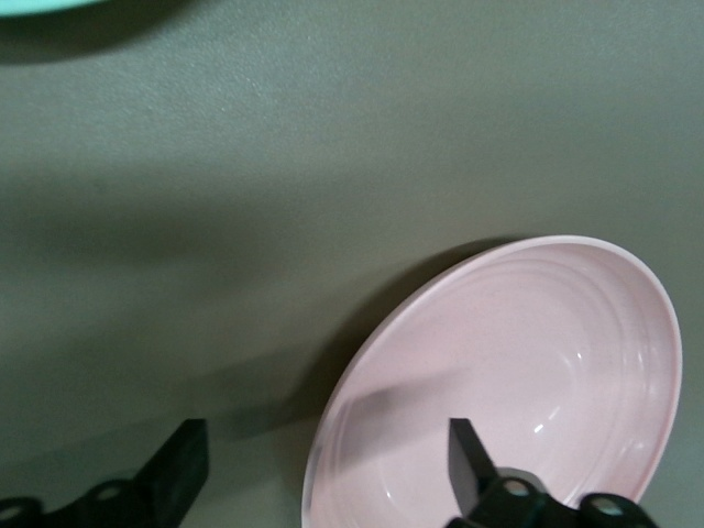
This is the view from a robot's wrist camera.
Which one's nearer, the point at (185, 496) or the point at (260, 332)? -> The point at (185, 496)
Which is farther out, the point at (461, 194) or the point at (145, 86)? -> The point at (461, 194)
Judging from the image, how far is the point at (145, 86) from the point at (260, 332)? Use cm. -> ~8.6 centimetres
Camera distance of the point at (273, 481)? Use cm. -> ~17.1 centimetres
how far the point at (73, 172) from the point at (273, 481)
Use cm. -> ~13.3 centimetres
